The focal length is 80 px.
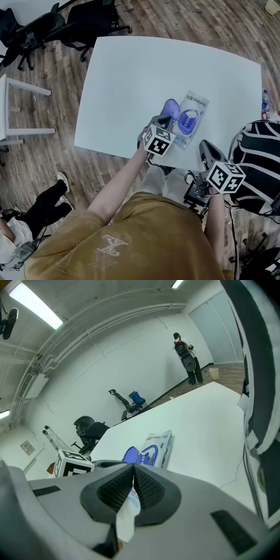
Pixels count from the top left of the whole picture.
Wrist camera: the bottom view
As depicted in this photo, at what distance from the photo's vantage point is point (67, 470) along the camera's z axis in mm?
108

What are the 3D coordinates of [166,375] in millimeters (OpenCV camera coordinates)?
(947, -1551, 2680)

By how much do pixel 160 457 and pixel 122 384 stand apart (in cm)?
259.9

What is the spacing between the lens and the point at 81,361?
73.78 inches

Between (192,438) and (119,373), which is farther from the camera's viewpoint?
(119,373)

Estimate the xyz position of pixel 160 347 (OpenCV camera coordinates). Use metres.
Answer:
(0.734, -2.459, 2.300)

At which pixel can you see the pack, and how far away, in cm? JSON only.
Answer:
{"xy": [158, 443], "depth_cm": 25.9}

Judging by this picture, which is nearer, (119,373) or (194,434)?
(194,434)

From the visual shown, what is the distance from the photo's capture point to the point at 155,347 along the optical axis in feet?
7.436

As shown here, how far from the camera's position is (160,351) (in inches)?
92.19

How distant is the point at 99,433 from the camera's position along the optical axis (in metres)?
1.000

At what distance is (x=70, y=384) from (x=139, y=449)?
301.9cm

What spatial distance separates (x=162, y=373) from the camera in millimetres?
2624

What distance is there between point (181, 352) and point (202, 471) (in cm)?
267.2

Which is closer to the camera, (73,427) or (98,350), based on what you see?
(98,350)

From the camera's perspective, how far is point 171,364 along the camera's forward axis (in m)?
2.580

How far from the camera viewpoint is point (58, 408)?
2.070 metres

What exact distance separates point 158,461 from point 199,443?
125mm
